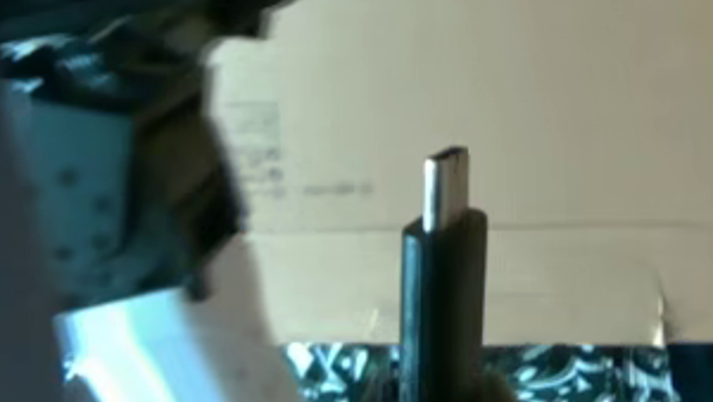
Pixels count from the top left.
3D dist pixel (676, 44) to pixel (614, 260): 25 cm
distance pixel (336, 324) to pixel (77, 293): 65 cm
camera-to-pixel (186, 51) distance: 27 cm
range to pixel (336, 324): 93 cm
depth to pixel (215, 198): 29 cm
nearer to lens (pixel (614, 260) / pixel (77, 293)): pixel (77, 293)
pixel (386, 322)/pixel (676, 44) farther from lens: pixel (386, 322)
